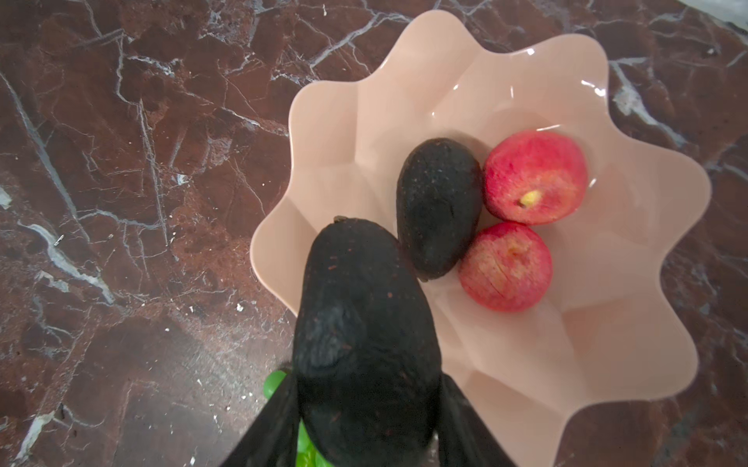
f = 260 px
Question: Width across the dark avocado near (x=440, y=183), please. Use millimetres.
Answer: approx. 53 millimetres

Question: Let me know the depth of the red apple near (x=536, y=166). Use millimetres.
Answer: approx. 147 millimetres

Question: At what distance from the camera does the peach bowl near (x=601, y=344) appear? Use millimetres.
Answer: approx. 156 millimetres

